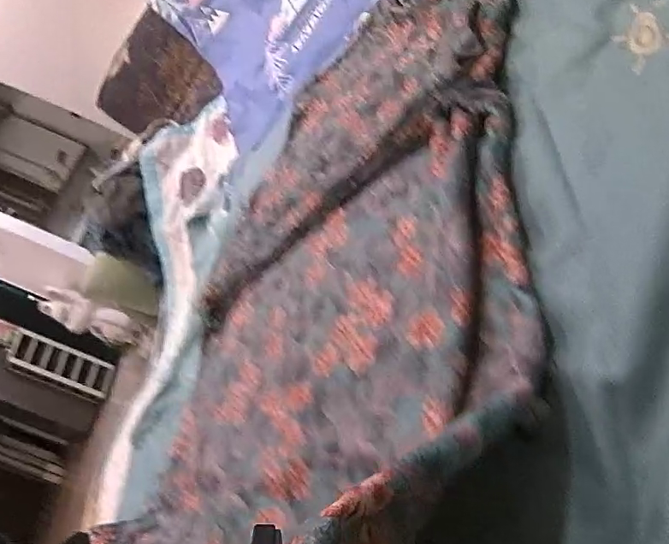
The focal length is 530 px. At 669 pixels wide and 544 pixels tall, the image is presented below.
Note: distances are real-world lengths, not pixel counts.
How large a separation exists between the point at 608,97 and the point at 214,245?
1.107 metres

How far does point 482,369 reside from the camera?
196 mm

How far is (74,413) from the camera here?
424.0 cm

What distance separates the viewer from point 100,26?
5.560 feet

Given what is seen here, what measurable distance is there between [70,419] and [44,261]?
70.25 inches

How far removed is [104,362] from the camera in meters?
4.321

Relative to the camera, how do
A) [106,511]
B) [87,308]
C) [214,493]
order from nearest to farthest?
[214,493]
[106,511]
[87,308]

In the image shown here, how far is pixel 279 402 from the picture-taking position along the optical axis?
12.40 inches

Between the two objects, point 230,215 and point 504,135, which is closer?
point 504,135

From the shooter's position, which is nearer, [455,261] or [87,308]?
[455,261]

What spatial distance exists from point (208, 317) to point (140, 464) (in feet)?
1.804

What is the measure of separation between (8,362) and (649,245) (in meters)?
4.891

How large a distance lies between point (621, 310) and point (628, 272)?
14 mm

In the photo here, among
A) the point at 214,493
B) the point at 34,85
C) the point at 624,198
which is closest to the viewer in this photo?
the point at 624,198

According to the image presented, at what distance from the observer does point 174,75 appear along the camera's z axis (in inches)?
62.44

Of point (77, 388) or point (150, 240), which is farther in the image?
point (77, 388)

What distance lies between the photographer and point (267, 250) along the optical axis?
47.9 cm

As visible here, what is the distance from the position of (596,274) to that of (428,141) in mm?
171

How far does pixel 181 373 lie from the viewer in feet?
3.297

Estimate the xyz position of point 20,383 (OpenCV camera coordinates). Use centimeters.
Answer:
(-278.4, 86.1, 400.5)

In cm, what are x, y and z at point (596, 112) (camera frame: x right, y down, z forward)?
(11.4, -7.6, 20.5)

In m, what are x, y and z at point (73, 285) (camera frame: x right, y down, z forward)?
(-1.821, 0.021, 3.399)

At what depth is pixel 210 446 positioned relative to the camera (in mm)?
368
